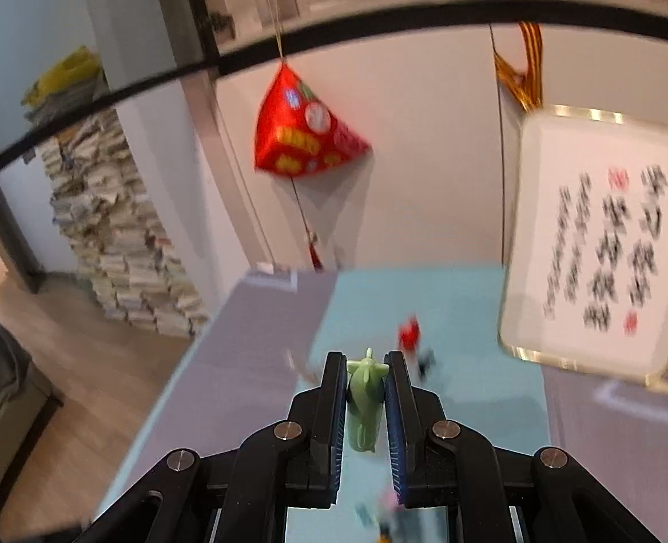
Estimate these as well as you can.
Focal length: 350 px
(1) Given the spot at (134, 459) and the light green pen at pixel (364, 407), return the one farther from the camera.
Solution: The spot at (134, 459)
(2) Given the spot at (279, 405) and the spot at (285, 169), return the one farther from the camera.
Solution: The spot at (285, 169)
(3) Given the spot at (403, 516) and the spot at (511, 393), return the one farther from the camera.
Solution: The spot at (511, 393)
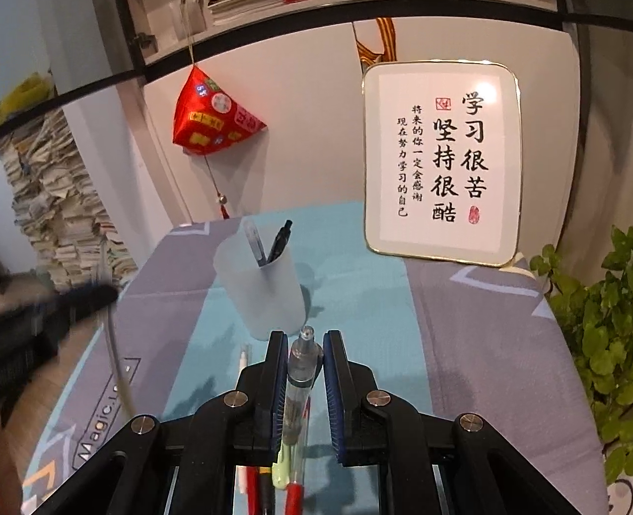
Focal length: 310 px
(4) Given the red grip at pixel (294, 507) and the red hanging ornament at pixel (213, 120), return the one farther from the camera.
Solution: The red hanging ornament
(5) Given the frosted white cup at pixel (261, 289) and the framed calligraphy sign at pixel (442, 164), return the one farther from the camera.
Solution: The framed calligraphy sign
(6) Given the spot at (490, 339) and the spot at (429, 280), return the one farther from the camera.
Solution: The spot at (429, 280)
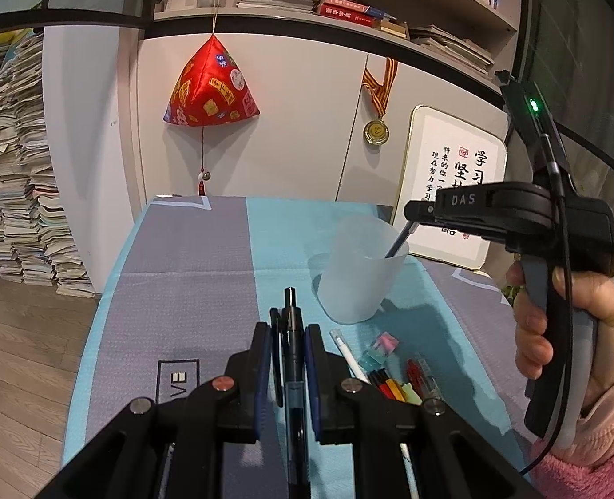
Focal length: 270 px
(7) Given the dark blue pen at pixel (293, 373) and the table at pixel (183, 262), return the one farther from the camera.
Solution: The table
(8) Given the translucent cup at pixel (356, 280) and the red ornament at pixel (212, 89), return the one farther from the camera.
Solution: The red ornament
(9) Given the spot at (473, 330) and the eraser at pixel (384, 342), return the one farther from the camera.
Solution: The spot at (473, 330)
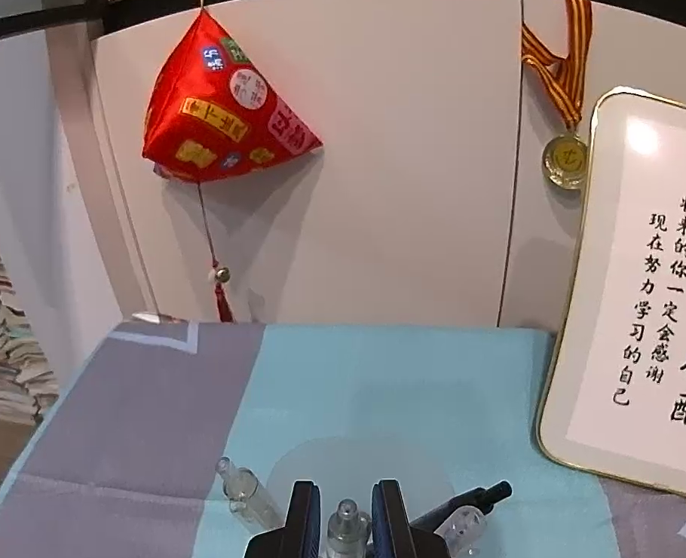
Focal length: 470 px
(10) Given the spot at (595, 204) and the spot at (158, 145), return the one farther from the camera.
Solution: The spot at (158, 145)
(11) Given the spot at (176, 187) and the spot at (84, 532), return the one farther from the camera.
Solution: The spot at (176, 187)
